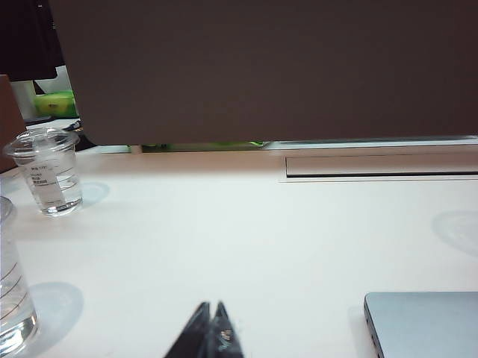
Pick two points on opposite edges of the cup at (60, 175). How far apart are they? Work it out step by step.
Physical size: about 12.5 cm
Opposite edges: (32, 129), (78, 205)
Size in the image = sqrt((78 - 32)^2 + (205 - 129)^2) = 89 px
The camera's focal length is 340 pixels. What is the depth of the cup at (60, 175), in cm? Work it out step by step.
Distance from the camera = focal length * physical size / size in the image = 340 * 12.5 / 89 = 47.8 cm
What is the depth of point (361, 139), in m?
0.665
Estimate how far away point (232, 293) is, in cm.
33.3
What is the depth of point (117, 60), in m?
0.632
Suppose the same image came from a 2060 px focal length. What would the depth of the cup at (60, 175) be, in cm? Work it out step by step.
Distance from the camera = focal length * physical size / size in the image = 2060 * 12.5 / 89 = 289.3 cm
